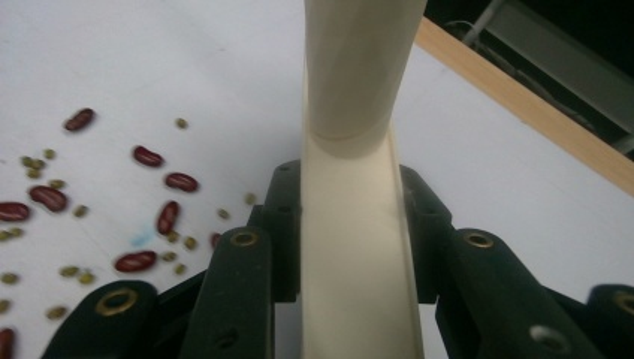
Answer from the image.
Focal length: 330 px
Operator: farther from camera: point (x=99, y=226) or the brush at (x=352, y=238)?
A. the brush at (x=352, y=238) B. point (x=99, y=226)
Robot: B
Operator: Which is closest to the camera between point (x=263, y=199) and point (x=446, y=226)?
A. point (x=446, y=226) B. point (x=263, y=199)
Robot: A
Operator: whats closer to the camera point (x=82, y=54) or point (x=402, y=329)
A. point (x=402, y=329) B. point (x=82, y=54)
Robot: A
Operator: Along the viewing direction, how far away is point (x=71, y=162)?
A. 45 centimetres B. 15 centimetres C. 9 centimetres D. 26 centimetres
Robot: B
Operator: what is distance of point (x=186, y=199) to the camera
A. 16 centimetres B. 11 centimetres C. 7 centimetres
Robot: A
